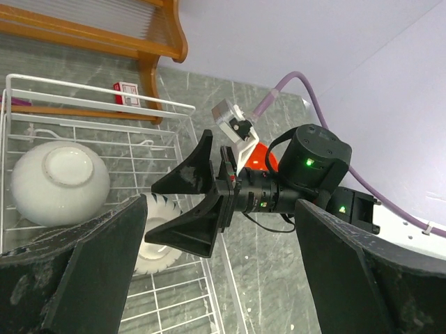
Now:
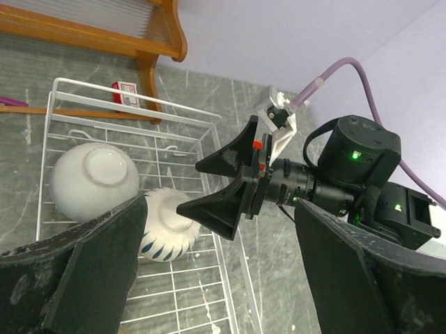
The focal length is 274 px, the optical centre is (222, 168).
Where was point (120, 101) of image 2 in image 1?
[121, 102]
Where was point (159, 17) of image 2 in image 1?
[160, 19]
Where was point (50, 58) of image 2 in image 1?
[53, 58]
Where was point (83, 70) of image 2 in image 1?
[85, 71]
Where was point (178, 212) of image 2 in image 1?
moved
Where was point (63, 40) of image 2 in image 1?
[66, 41]
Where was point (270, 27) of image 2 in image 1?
[270, 29]
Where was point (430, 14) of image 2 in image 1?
[429, 17]
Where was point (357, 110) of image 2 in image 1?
[357, 112]
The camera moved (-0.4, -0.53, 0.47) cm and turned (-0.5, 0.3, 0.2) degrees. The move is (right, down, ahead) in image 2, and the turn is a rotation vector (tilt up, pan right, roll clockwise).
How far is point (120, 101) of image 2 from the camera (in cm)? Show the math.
Same point in image 1: (121, 102)
Lens distortion: small
Without the rotation = (121, 102) rotated by (0.5, -0.3, -0.2) degrees = (119, 100)
Disparity in x = 119 − 120 = -1 px, too small to triangulate
Estimated depth ≈ 51.4 cm
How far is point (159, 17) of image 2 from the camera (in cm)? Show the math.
Same point in image 1: (160, 19)
Lens distortion: small
Without the rotation = (160, 19) rotated by (0.5, -0.3, -0.2) degrees = (158, 16)
Disparity in x = 158 − 159 = -1 px, too small to triangulate
Estimated depth ≈ 50.4 cm
